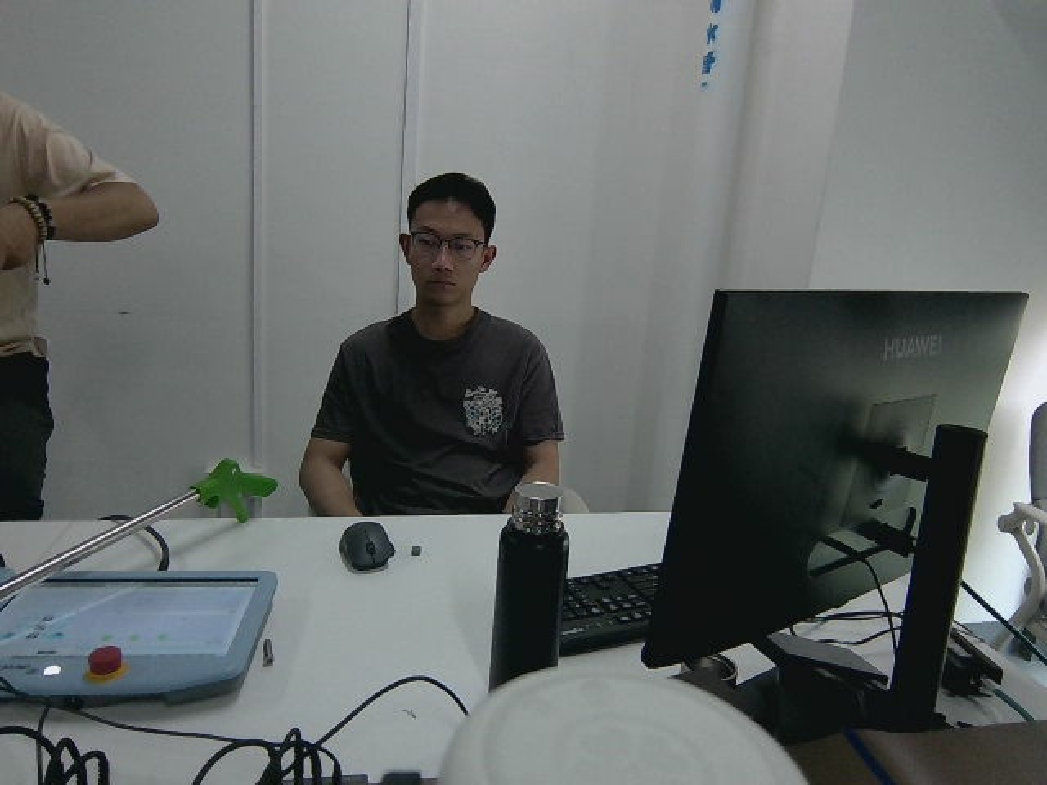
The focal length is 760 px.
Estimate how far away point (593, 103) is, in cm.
232.3
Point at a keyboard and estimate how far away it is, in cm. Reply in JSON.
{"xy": [606, 612], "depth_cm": 92.8}
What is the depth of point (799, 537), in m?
0.67
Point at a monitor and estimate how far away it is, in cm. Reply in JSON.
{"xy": [826, 391], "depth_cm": 62.8}
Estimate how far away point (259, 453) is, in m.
2.36
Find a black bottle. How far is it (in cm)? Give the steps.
Position in the image: (532, 547)
Edges: (496, 584), (563, 589)
Apparent span = sqrt((563 - 496)^2 + (589 - 584)^2) = 67 px
Actual span ≈ 6.6 cm
Distance = focal length * actual span / apparent span = 760 * 6.6 / 67 = 74.9 cm
